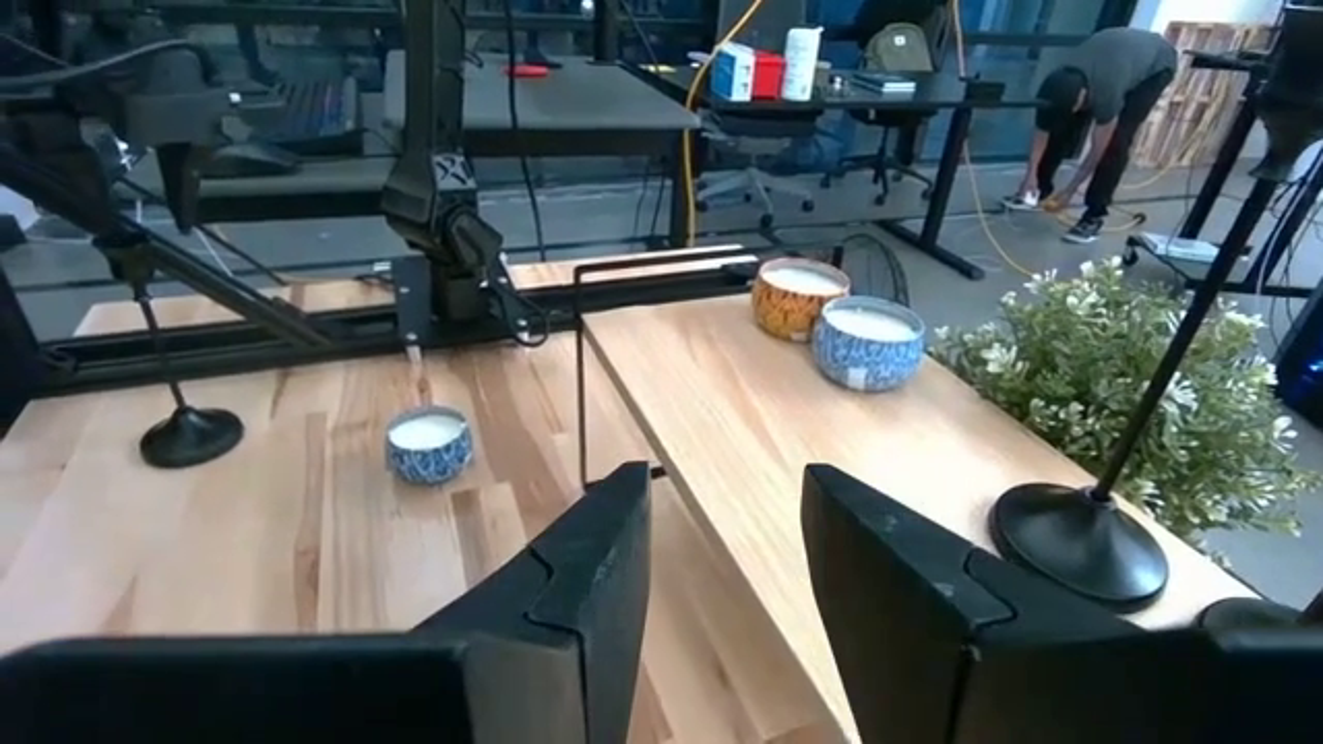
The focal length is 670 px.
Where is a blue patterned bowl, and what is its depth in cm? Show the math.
Position in the image: (871, 329)
Endpoints: (813, 344), (922, 344)
Apparent span = 922 - 813 = 109 px
Actual span: about 6.0 cm
Depth = focal length * actual span / apparent span = 670 * 6.0 / 109 = 36.9 cm
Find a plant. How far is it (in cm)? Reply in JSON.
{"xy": [1059, 362], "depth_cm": 35.8}
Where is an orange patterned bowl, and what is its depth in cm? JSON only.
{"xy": [796, 286], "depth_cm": 41.9}
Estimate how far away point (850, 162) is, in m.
3.982
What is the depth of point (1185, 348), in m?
0.229
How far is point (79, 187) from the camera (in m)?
0.408
